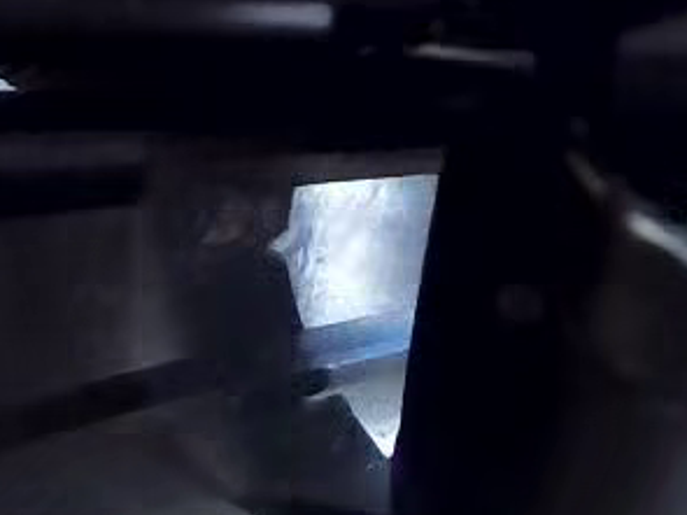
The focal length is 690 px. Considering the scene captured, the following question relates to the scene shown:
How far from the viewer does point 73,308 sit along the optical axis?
6.1 cm

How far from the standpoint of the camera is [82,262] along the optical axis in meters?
0.060

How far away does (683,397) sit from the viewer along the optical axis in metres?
0.051

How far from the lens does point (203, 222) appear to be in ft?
0.207

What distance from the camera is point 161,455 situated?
0.071 meters

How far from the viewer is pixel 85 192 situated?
5.8 centimetres

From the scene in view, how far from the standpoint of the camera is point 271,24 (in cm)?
5.1

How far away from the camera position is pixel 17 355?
6.0 centimetres

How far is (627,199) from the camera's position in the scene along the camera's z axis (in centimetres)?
5.0
